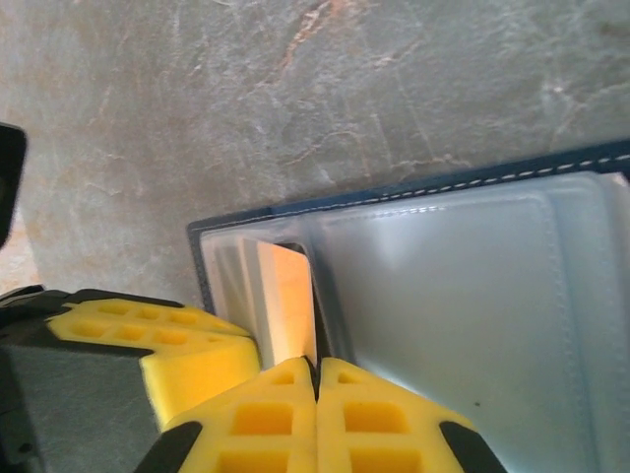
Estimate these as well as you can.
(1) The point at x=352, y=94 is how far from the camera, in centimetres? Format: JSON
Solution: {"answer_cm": 9}
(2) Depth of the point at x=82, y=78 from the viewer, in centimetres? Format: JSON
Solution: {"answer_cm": 22}
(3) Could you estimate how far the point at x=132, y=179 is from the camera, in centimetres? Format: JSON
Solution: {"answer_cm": 21}
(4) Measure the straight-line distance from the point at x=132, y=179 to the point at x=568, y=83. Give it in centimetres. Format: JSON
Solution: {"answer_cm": 20}
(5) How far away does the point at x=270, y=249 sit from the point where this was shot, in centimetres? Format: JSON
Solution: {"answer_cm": 13}
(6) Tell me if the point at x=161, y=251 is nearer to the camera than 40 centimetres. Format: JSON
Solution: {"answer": true}
